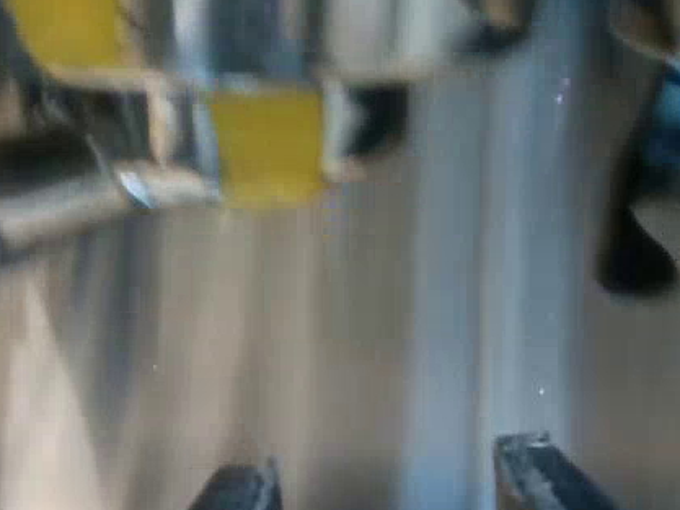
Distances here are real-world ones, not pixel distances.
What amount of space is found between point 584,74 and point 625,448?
0.085 meters

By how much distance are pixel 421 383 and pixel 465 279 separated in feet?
0.089

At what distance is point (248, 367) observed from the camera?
22.9 cm

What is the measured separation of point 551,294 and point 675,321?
2.7 centimetres

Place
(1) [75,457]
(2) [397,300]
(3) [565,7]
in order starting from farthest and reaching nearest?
(1) [75,457]
(2) [397,300]
(3) [565,7]

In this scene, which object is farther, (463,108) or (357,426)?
(357,426)

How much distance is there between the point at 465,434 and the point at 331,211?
0.061 meters

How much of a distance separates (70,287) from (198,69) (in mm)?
124

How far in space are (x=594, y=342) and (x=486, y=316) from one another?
24 millimetres

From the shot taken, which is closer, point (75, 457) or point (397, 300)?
point (397, 300)

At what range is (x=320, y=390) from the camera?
9.02 inches

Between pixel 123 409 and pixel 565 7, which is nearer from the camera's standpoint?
pixel 565 7

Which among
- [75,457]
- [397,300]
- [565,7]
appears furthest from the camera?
[75,457]

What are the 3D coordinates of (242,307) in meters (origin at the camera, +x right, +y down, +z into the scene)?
(-0.022, 0.012, 0.224)

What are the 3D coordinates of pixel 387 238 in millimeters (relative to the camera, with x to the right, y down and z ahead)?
(10, -4, 215)

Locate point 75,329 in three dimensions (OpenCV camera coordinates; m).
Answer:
(-0.061, 0.017, 0.232)

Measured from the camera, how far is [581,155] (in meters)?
0.205

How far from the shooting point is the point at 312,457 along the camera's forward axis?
0.772ft

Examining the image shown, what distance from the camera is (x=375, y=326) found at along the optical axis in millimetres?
222

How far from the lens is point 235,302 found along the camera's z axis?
8.82 inches

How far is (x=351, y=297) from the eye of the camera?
0.722ft

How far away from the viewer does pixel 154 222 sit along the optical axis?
220 millimetres

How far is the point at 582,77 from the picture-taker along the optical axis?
0.659ft
